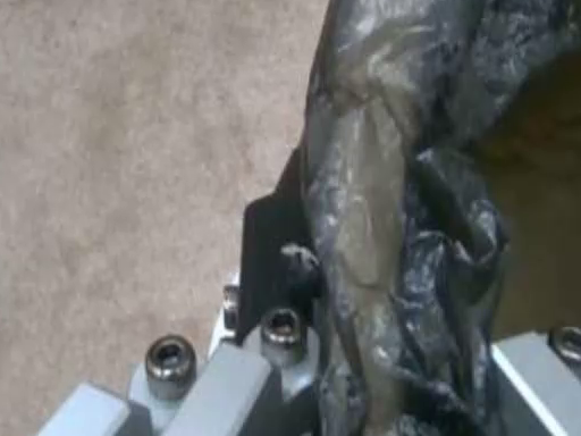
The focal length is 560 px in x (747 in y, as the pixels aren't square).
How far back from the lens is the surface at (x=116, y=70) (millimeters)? 619mm
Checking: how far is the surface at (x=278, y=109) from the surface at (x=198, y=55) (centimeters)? 11.7cm
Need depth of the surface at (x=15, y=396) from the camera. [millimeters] 421mm
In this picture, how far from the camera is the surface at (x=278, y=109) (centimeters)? 60.7cm
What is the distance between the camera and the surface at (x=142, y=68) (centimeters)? 62.5cm
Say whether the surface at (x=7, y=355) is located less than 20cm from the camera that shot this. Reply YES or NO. NO
